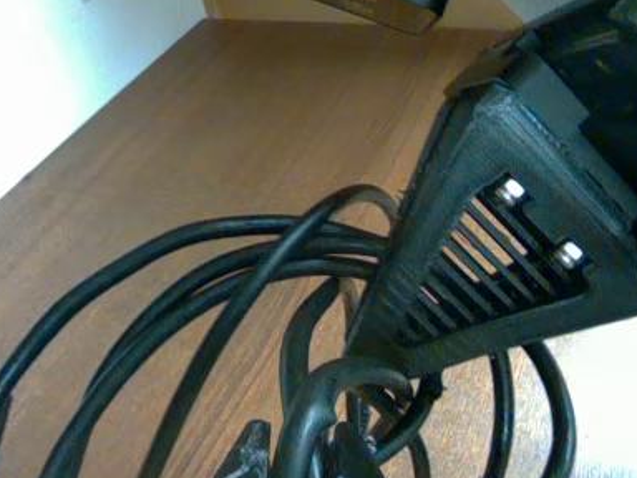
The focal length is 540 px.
Find the distance between the spot at (184, 62) and the camera. No need to be exact.
Answer: Around 33in.
Give me the range from the camera to the spot at (591, 415). No need to be exact.
Answer: Around 14in.
Range to the spot at (452, 419)? No need to be exact.
Answer: Around 15in.
Give the depth of the spot at (133, 65) relative to the camera. No need to be exact.
Answer: Around 32in.
What distance is the spot at (32, 394) from the camera at? No need to be exact.
Answer: Around 17in.
Which is the closer of the two, the spot at (206, 77) or the spot at (236, 128)?
Answer: The spot at (236, 128).
Estimate the distance that separates the spot at (133, 65) and the spot at (236, 128). No need to be exact.
Answer: Around 10in.
